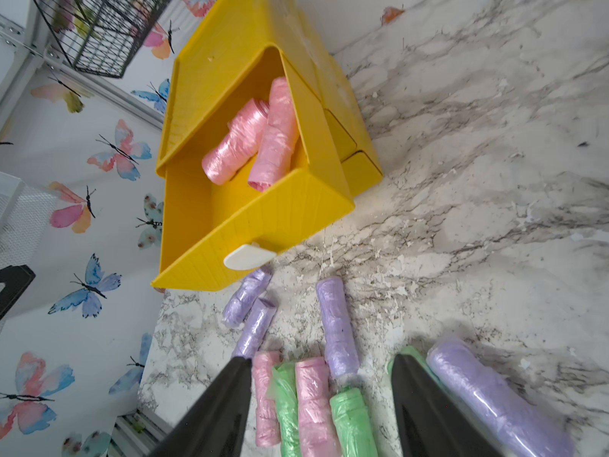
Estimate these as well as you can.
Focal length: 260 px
distance camera the spot at pixel (405, 305)
A: 296 millimeters B: 64 millimeters C: 138 millimeters
-> A
Judging from the image, how far is the spot at pixel (240, 368) from the spot at pixel (571, 32)?
A: 434 millimeters B: 895 millimeters
-> A
From where the camera stands, is the spot at pixel (571, 32) or the spot at pixel (577, 313) closer?
A: the spot at pixel (577, 313) B: the spot at pixel (571, 32)
-> A
camera to the spot at pixel (240, 368) distance pls
A: 20 millimeters B: 94 millimeters C: 206 millimeters D: 43 millimeters
-> B
Is the distance from the camera to the spot at pixel (310, 122) smaller than the distance from the camera to the spot at pixel (571, 223)?
A: Yes B: No
-> A
Let me know the depth of the spot at pixel (600, 152).
A: 862 millimeters B: 350 millimeters C: 223 millimeters D: 549 millimeters
-> C
